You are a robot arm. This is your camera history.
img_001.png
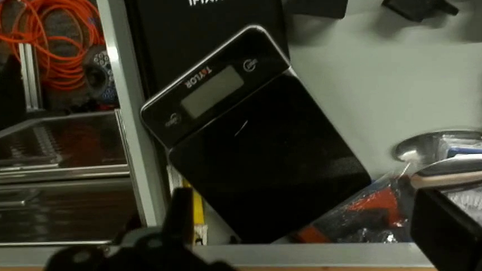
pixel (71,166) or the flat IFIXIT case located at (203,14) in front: The flat IFIXIT case located at (203,14).
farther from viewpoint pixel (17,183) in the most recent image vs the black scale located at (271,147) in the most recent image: Pixel (17,183) in the most recent image.
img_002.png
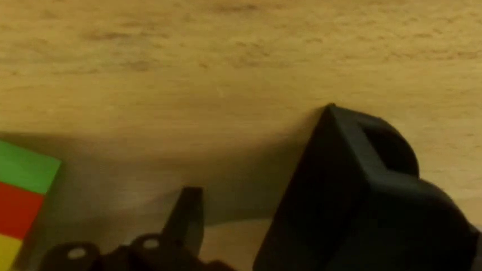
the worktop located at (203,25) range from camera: 12 centimeters.
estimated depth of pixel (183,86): 13 centimeters.
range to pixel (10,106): 13 centimeters.
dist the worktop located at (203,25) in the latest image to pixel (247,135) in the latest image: 4 centimeters.
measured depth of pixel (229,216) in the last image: 16 centimeters.
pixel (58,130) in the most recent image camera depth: 13 centimeters.
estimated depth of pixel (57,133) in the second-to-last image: 96 centimeters.
